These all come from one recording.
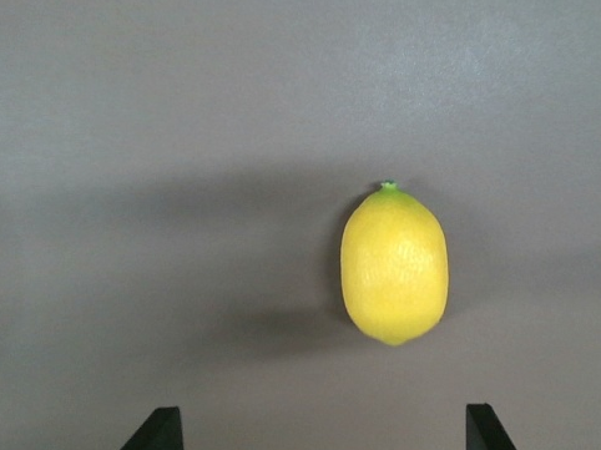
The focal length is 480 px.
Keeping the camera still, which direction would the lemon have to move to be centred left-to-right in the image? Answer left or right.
left
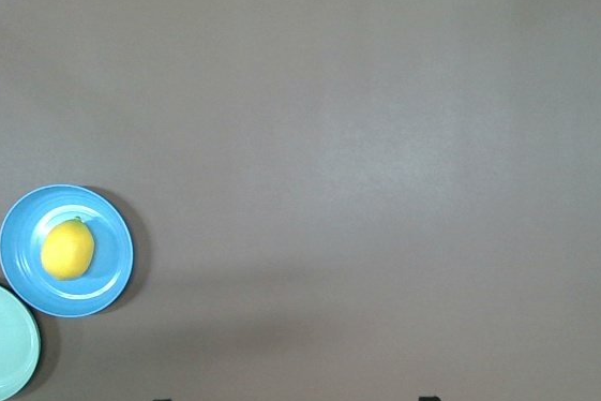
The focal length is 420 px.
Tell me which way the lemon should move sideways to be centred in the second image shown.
right
